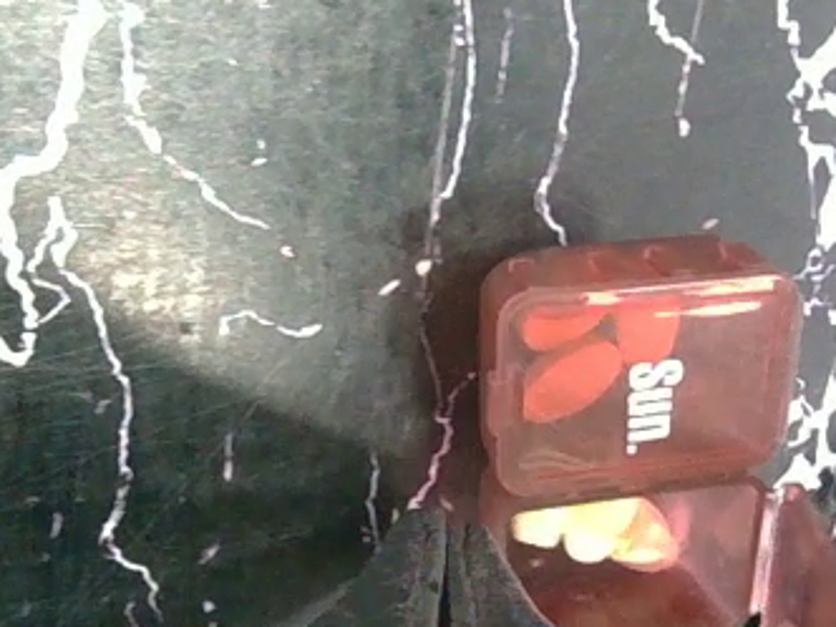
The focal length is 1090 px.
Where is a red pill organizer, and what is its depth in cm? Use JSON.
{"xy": [638, 333], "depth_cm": 13.6}
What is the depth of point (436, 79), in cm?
13.0
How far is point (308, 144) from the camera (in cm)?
12.3
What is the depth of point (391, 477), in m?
0.149
